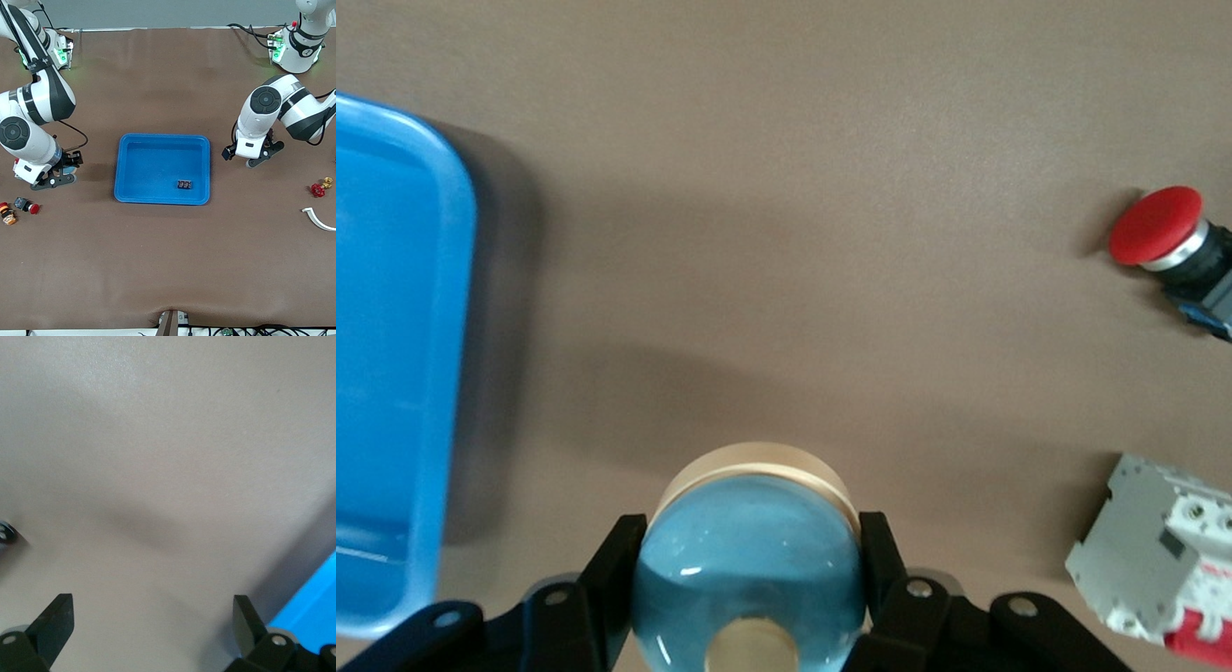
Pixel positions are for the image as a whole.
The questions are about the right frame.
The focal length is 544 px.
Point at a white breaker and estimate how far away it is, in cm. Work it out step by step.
Location: (1162, 566)
Edges: (1140, 638), (1196, 479)
Size in the image = √((1196 − 1140)² + (638 − 479)²) = 169 px
True size ≈ 7.8 cm
Distance from the camera = focal length × true size / size in the image = 544 × 7.8 / 169 = 25.1 cm
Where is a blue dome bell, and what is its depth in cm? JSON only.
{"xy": [750, 560], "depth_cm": 11.8}
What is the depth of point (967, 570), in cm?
29.7
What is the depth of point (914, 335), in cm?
26.3
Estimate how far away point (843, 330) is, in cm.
26.3
